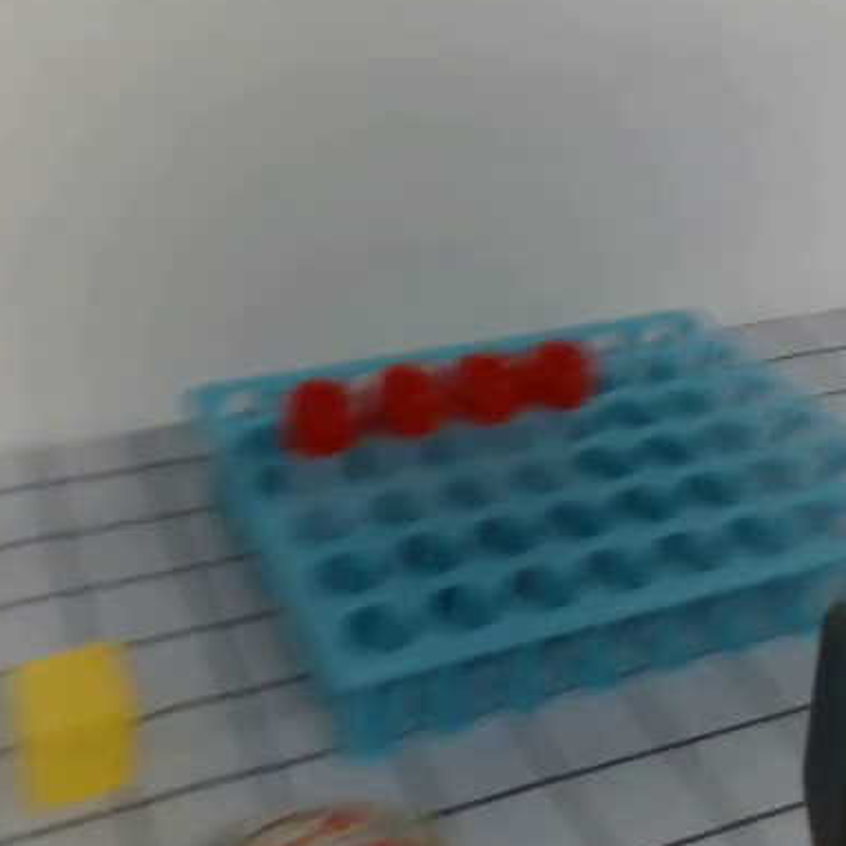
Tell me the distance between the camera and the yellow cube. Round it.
0.47 metres

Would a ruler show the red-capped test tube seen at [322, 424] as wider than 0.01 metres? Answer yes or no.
Yes

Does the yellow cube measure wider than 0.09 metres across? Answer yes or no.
No

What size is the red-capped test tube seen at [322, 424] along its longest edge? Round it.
0.05 metres

